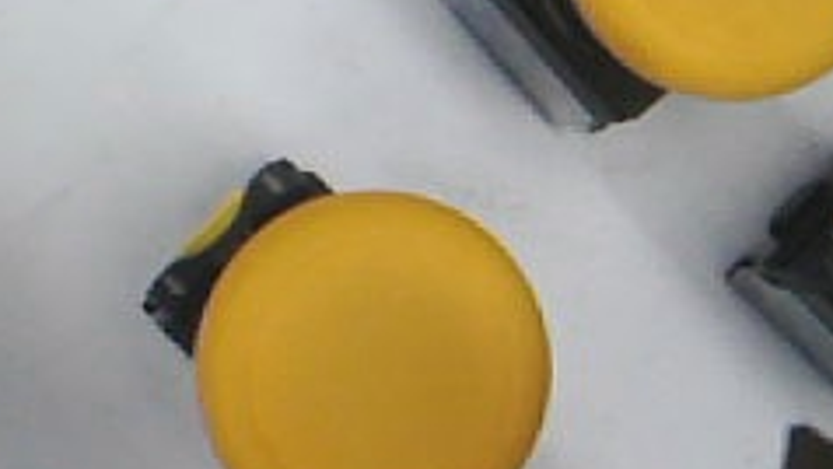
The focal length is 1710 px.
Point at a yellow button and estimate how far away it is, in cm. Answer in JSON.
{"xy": [369, 355], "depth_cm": 18.2}
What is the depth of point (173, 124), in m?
0.26
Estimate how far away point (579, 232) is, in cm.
26.1
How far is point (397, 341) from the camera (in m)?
0.18
